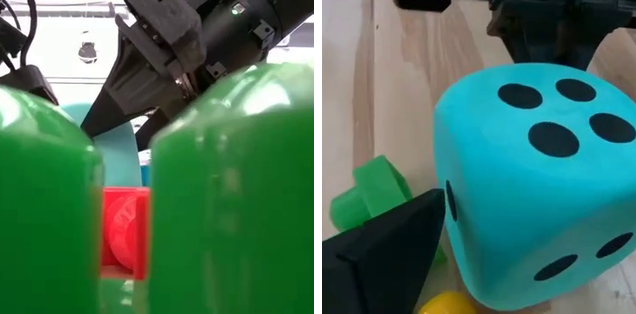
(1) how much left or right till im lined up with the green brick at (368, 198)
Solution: 0.090 meters left
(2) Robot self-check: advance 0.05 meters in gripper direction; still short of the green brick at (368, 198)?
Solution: no
